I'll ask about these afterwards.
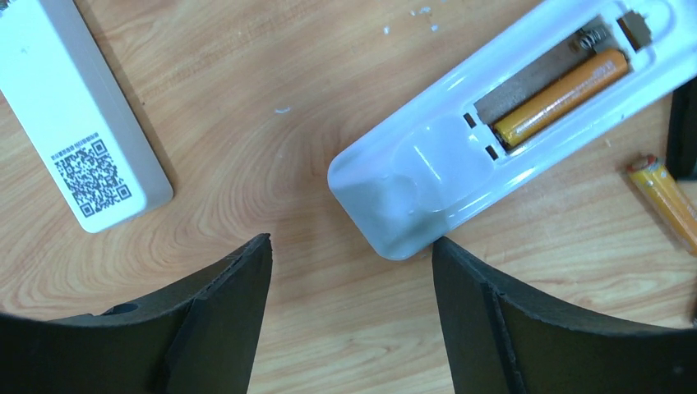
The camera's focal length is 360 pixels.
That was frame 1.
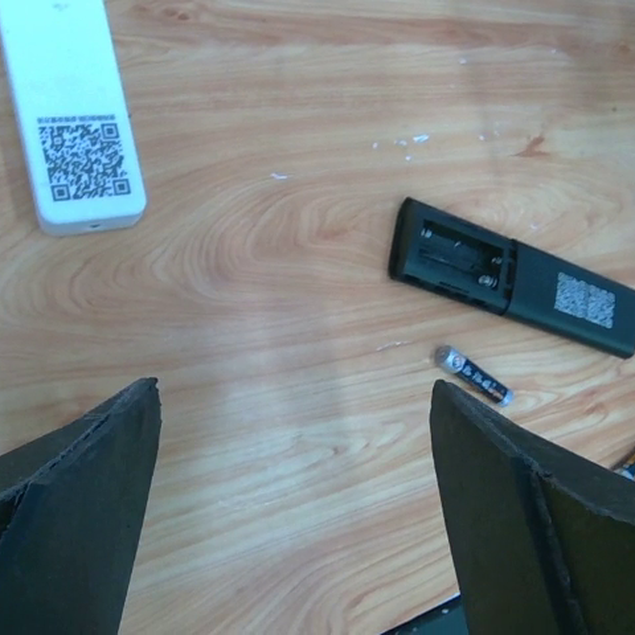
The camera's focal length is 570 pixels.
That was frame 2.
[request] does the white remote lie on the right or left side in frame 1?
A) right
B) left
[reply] B
